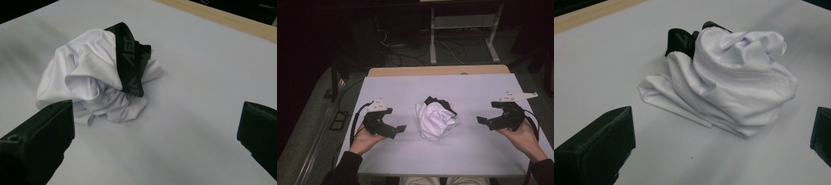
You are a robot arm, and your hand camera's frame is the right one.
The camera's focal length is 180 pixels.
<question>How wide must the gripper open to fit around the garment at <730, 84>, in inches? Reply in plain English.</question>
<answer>The real-world width of the garment at <730, 84> is close to 6.9 inches.</answer>
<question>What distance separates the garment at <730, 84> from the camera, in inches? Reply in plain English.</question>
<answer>The z-distance from the camera to the garment at <730, 84> is 8.5 inches.</answer>
